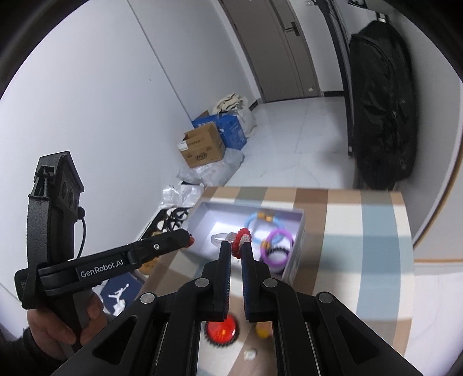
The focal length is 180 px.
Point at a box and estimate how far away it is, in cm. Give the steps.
Location: (201, 146)
Edge pixels: (182, 155), (221, 138)
Size in pixels = √((221 - 182)² + (155 - 138)²) = 43 px
Actual size ≈ 29.0 cm
Distance = focal length × actual size / size in pixels = 180 × 29.0 / 43 = 121.4 cm
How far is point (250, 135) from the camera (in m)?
1.575
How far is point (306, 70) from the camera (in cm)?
166.7
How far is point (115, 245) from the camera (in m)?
0.847
